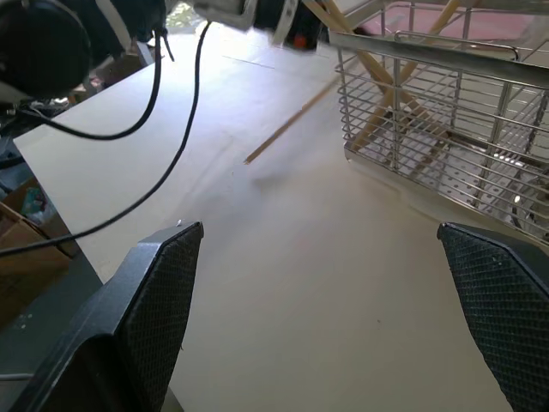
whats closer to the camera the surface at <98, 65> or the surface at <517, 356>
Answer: The surface at <517, 356>.
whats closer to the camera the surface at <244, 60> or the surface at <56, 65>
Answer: The surface at <56, 65>.
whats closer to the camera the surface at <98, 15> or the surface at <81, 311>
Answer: The surface at <81, 311>.
